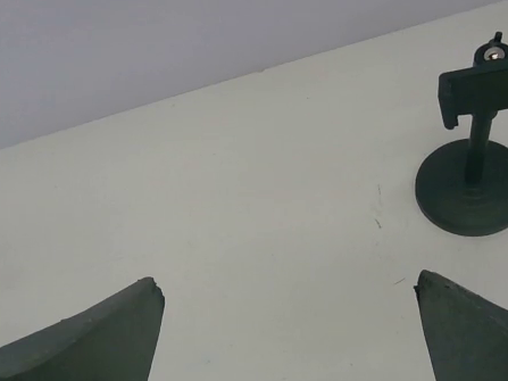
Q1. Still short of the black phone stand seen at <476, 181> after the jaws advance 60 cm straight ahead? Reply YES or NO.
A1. NO.

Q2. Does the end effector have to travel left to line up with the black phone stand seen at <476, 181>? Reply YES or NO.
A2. NO.

